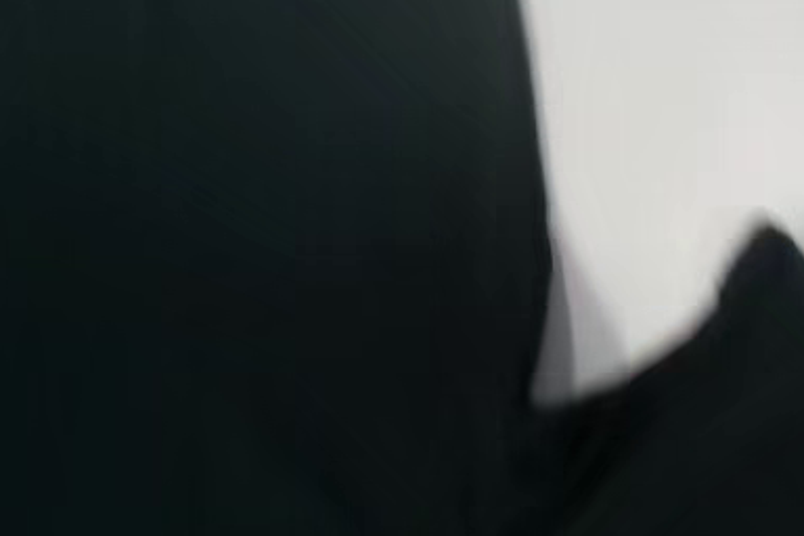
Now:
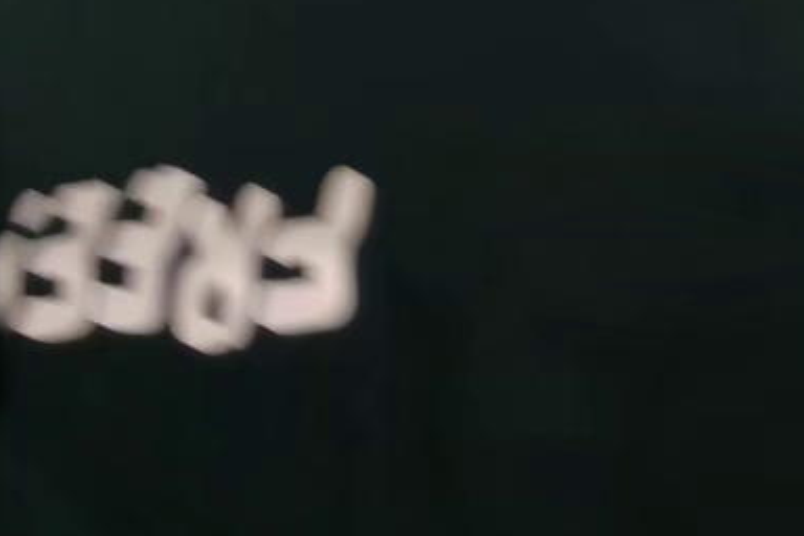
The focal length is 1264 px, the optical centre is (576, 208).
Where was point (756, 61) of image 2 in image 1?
[369, 499]
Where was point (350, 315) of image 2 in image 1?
out of view
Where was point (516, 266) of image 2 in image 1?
out of view
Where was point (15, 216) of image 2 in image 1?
out of view
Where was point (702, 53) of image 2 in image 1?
[321, 499]
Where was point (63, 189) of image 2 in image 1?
out of view
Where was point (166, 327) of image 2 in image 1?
out of view
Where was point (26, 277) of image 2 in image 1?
out of view
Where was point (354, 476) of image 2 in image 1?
out of view
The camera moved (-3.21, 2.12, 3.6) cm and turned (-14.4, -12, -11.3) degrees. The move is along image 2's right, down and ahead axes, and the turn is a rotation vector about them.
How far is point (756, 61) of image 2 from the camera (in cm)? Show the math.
In image 1: (369, 499)
Lens distortion: small
With the camera's turn undone = (369, 499) rotated by (14.4, 12, 11.3) degrees = (617, 157)
Shift in x = 617 - 756 = -139 px
Pixels from centre = 617 - 576 = 41 px
Depth = (focal length × move right - pixels from centre × move ahead) / shift = (1264 × (-3.21) - 41 × 3.6) / (-139) = (-4057.44 - 147.6) / (-139) = -4205.04 / (-139) = 30.3 cm
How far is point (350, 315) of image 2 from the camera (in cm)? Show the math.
In image 1: out of view, so can't triangulate
Depth by eye ≈ 35.4 cm
